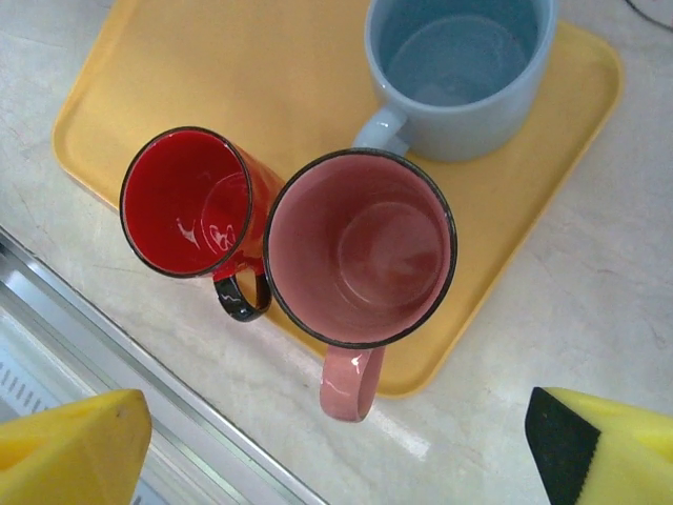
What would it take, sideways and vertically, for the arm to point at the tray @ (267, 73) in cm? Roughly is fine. I'd say 5 cm left and 6 cm up.
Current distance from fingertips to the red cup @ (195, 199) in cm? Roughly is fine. Close to 25 cm.
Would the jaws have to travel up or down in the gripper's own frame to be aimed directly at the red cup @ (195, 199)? The gripper should go down.
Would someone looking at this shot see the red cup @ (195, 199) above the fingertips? Yes.
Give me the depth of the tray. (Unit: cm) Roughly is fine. That's 32 cm.
